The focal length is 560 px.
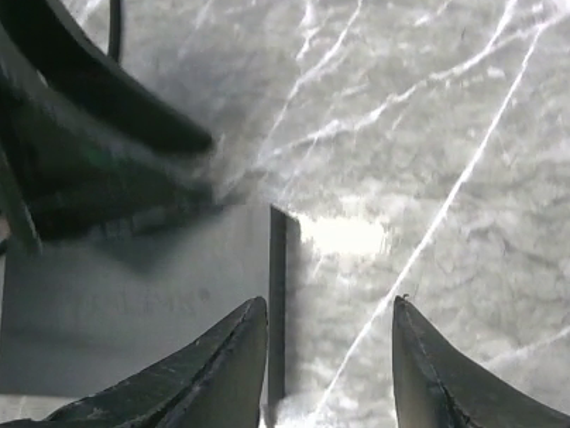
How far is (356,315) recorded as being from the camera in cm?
28.3

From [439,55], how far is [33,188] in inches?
8.18

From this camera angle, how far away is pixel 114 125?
12.10 inches

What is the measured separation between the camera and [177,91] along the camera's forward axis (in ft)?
1.12

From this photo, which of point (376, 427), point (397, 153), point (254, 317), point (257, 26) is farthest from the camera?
point (257, 26)

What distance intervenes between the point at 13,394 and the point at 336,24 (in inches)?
10.61

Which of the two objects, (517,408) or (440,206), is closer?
(517,408)

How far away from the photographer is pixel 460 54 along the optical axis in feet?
0.95

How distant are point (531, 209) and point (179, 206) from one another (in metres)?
0.17

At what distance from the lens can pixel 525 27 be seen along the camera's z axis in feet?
0.92

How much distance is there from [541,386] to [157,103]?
0.790 feet

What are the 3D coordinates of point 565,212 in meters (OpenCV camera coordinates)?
(0.137, -0.001, 0.259)

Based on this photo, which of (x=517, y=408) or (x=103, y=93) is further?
(x=103, y=93)

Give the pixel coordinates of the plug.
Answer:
(268,408)

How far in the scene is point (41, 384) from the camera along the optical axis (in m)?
0.31

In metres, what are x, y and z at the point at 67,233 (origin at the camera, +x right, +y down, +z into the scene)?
(-0.099, 0.009, 0.267)

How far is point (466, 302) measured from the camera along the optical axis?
0.27m

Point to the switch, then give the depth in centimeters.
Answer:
[124,314], 29.8 centimeters

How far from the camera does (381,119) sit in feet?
0.98
